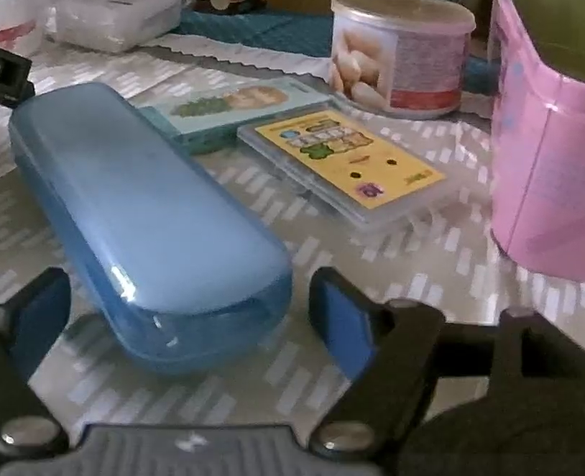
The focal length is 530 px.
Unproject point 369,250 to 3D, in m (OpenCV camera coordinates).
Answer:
(0.028, 0.005, 0.192)

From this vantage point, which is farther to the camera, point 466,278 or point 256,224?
point 466,278

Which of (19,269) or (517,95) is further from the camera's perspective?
(517,95)

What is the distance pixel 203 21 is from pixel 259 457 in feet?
1.44

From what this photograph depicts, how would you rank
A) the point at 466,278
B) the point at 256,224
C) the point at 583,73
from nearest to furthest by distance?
the point at 256,224, the point at 466,278, the point at 583,73

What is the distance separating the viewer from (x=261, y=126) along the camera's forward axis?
0.789ft

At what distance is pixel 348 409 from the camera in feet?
0.22

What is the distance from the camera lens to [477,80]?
1.131 ft

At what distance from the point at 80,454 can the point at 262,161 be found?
19.0 centimetres

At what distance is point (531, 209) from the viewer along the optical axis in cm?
17.9

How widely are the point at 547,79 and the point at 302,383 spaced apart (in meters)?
0.12

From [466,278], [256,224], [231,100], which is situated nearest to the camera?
[256,224]

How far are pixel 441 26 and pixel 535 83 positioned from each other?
0.10 m

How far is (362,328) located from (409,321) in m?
0.01

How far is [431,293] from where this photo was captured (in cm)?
17.6

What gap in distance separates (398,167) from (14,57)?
0.571 ft

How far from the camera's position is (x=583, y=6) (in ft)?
1.23

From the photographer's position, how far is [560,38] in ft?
1.31

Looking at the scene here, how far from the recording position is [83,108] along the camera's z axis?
165 mm

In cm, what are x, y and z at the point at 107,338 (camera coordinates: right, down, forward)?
(-5.3, 3.1, 15.1)

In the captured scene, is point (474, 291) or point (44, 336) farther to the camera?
point (474, 291)

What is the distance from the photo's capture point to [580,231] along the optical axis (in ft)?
0.56

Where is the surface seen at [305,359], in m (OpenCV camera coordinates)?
(0.005, 0.035, 0.152)
